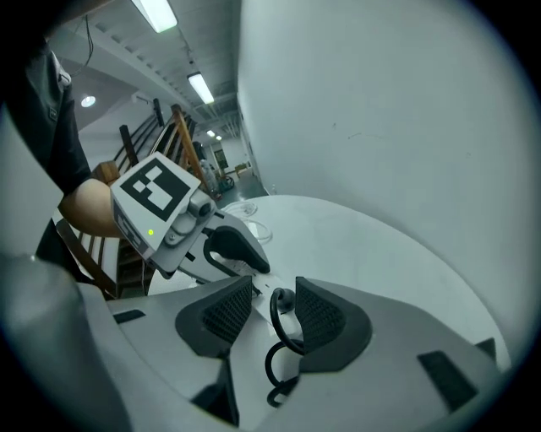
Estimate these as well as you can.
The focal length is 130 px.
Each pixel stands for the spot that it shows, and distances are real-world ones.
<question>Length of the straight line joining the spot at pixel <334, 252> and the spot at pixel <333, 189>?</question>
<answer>29.0 cm or so.</answer>
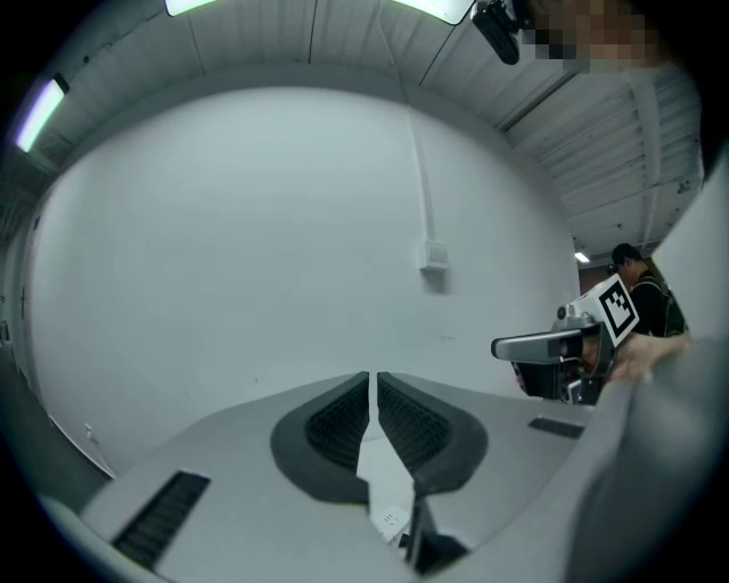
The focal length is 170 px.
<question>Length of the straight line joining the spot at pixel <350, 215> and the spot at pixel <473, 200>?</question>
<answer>57.7 cm or so.</answer>
